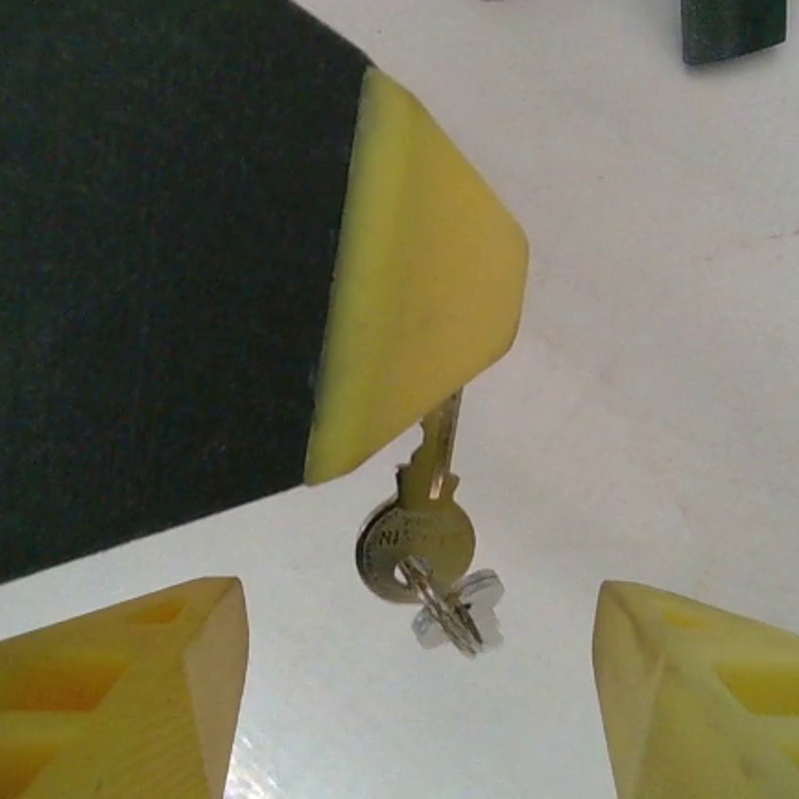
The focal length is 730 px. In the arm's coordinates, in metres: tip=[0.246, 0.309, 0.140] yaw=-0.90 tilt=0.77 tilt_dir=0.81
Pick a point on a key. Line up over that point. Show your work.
Key: at (419, 530)
Spot straight below the gripper: (421, 615)
Offset right in the picture ≈ -0.001 m
Offset up in the picture ≈ 0.011 m
Picture right, in the arm's axes = (cos(yaw), sin(yaw)) = (cos(-0.90), sin(-0.90)) = (0.622, -0.783)
Picture up, in the arm's axes = (-sin(yaw), cos(yaw)) = (0.783, 0.622)
Move = offset right × picture right + offset up × picture up = -0.001 × (0.622, -0.783) + 0.011 × (0.783, 0.622) = (0.008, 0.008) m
Target = tip + move = (0.246, 0.309) + (0.008, 0.008) = (0.254, 0.317) m
Length of the move = √(0.008² + 0.008²) = 0.011 m
Already lined up (within 0.02 m)? 0.011 < 0.02, so yes
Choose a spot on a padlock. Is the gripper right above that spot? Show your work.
Padlock: at (733, 2)
Spot straight below the gripper: (421, 615)
Offset right in the picture ≈ 0.087 m
Offset up in the picture ≈ 0.181 m
Picture right, in the arm's axes = (cos(yaw), sin(yaw)) = (cos(-0.90), sin(-0.90)) = (0.622, -0.783)
Picture up, in the arm's axes = (-sin(yaw), cos(yaw)) = (0.783, 0.622)
Move = offset right × picture right + offset up × picture up = 0.087 × (0.622, -0.783) + 0.181 × (0.783, 0.622) = (0.196, 0.044) m
Target = tip + move = (0.246, 0.309) + (0.196, 0.044) = (0.442, 0.353) m
Length of the move = √(0.196² + 0.044²) = 0.201 m
Lined up (within 0.02 m)? 0.201 ≥ 0.02, so no
